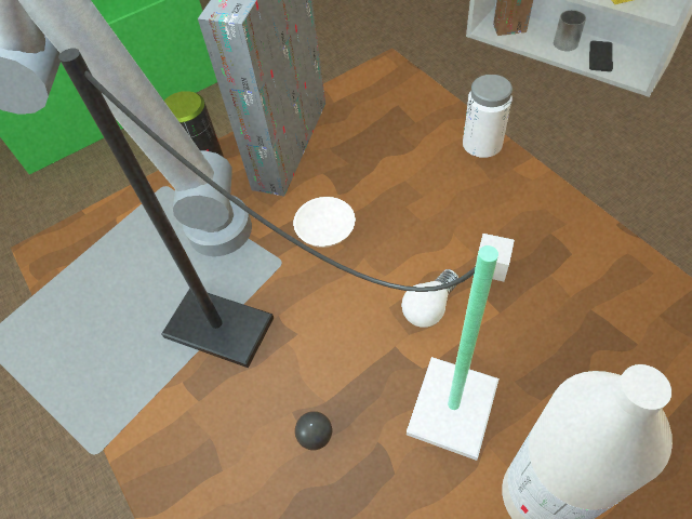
Prompt: distance from the bottle near x=591, y=446 to the ball near x=313, y=430? Reply in plain English.
Response: The actual distance between the bottle near x=591, y=446 and the ball near x=313, y=430 is close to 32.1 cm.

Prompt: Guess how far pixel x=613, y=497 is from the lens. Reply in plain English.
Response: In camera coordinates, pixel x=613, y=497 has a depth of 43.8 cm.

Prompt: What's the depth to pixel x=142, y=159? Reply in plain English.
Response: From the lens, pixel x=142, y=159 is about 190.5 cm away.

Prompt: Would you say the bowl near x=323, y=222 is behind the bottle near x=591, y=446, depth-wise, from the camera's view?
Response: yep

Prompt: Find the depth of the jar near x=487, y=115. Reply in plain English.
Response: The distance between the lens and the jar near x=487, y=115 is 82.7 cm.

Prompt: I'm trying to figure out if pixel x=477, y=118 or the ball near x=313, y=430 is closer to the camera. Which? Reply in plain English.
Response: Measured from the camera, the closer of pixel x=477, y=118 and the ball near x=313, y=430 is the ball near x=313, y=430.

Prompt: What's the distance to pixel x=444, y=383 from the camera position? Reply in plain English.
Response: The distance between the lens and pixel x=444, y=383 is 68.9 cm.

